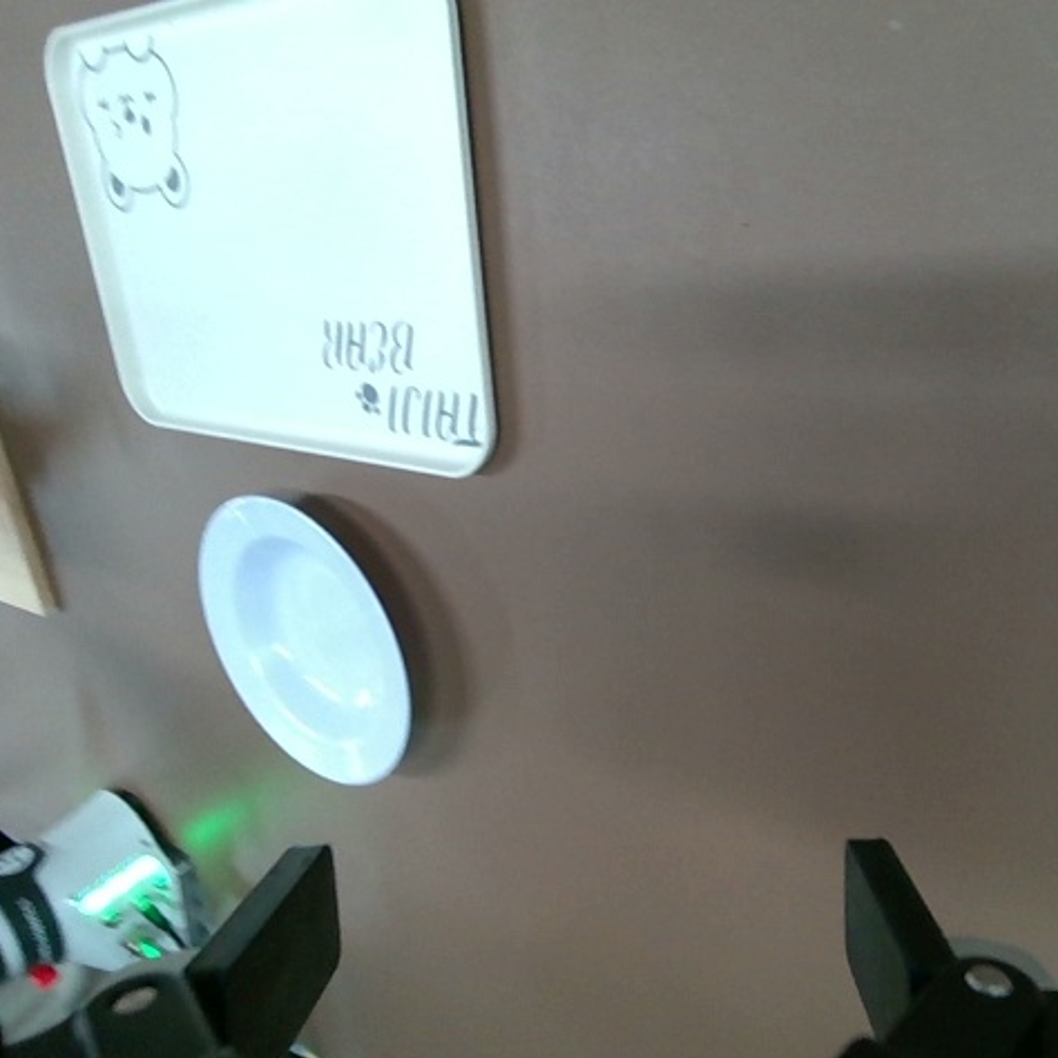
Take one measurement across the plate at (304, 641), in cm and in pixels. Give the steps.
Actual size: about 21.8 cm
Edges: (234, 499), (375, 780)
Size in the image = sqrt((375 - 234)^2 + (780 - 499)^2) = 314 px
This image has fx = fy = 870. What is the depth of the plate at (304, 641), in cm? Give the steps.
Depth = focal length * actual size / size in the image = 870 * 21.8 / 314 = 60.4 cm
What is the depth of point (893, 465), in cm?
36.7
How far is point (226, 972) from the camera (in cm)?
11.2
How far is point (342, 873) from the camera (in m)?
0.756
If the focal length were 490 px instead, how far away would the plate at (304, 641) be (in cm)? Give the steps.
Depth = focal length * actual size / size in the image = 490 * 21.8 / 314 = 34.0 cm
